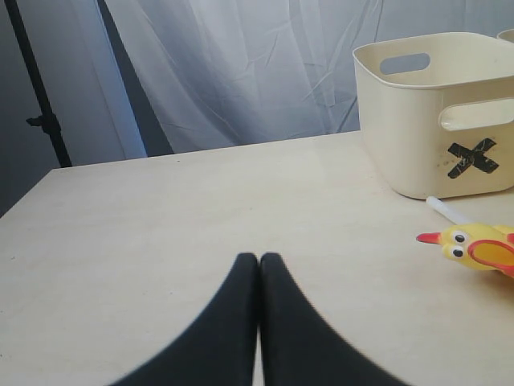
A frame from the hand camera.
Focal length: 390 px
- Which way should the end effector shift to line up with the thin white stick, left or right?
- Right.
- How far should I advance the hand so its fingertips are level with the thin white stick?
- Roughly 12.3 inches.
